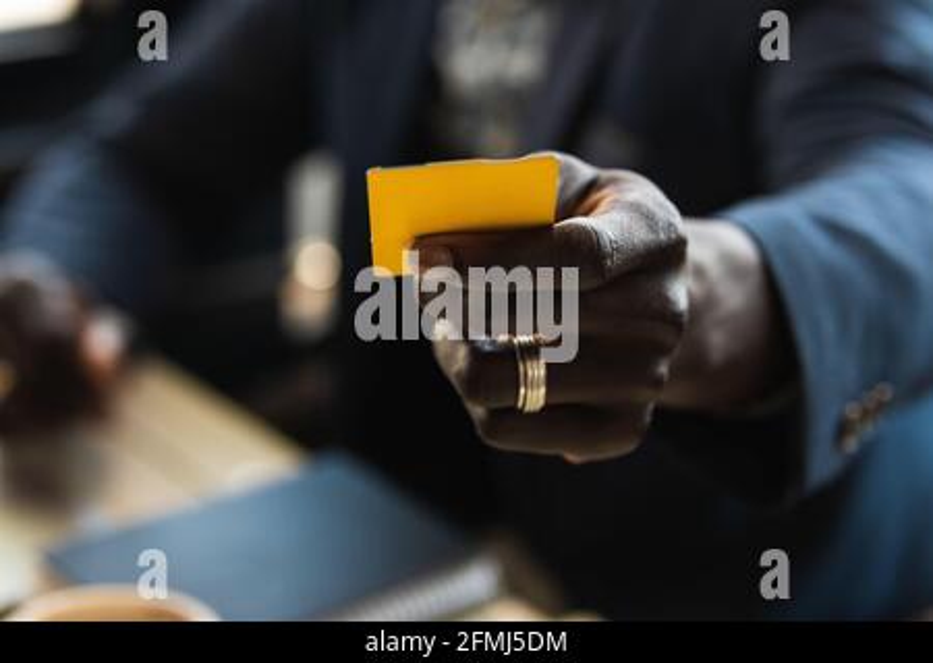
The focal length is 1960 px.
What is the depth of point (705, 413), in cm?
90.0
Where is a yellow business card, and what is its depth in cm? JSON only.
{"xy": [457, 202], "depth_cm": 67.5}
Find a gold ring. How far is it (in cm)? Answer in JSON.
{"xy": [529, 373], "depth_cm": 71.9}
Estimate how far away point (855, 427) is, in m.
0.914
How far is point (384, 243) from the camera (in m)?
0.682
